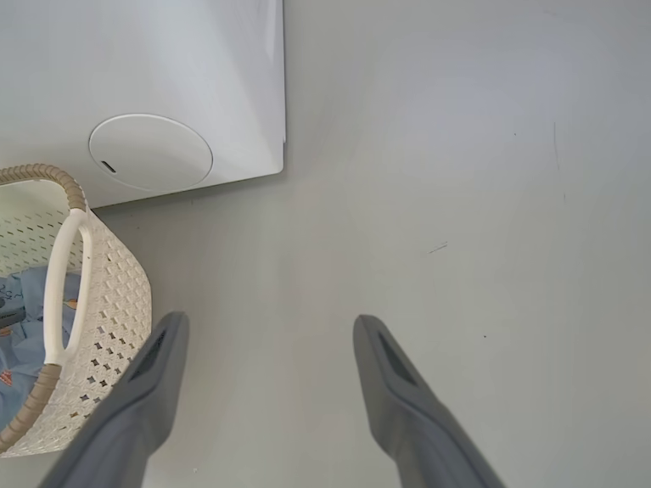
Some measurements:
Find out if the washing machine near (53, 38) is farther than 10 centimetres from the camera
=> Yes.
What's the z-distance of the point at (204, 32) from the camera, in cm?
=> Around 25.1 centimetres.
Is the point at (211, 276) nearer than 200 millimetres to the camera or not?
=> No.
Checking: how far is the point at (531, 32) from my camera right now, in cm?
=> Approximately 42.6 centimetres.
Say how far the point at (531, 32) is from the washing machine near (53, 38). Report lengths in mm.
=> About 416 millimetres, straight-line.
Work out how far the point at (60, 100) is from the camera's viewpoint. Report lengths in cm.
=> It's roughly 27.9 centimetres from the lens.
